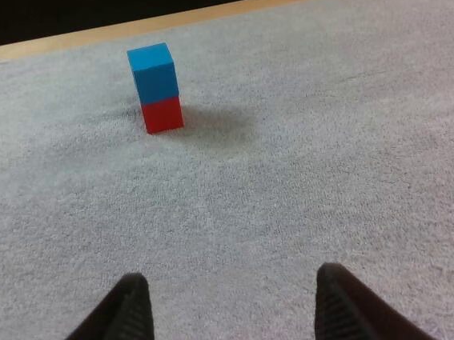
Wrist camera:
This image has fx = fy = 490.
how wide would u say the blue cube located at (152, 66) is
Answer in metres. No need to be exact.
0.04 metres

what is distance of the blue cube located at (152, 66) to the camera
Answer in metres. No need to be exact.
0.46 metres

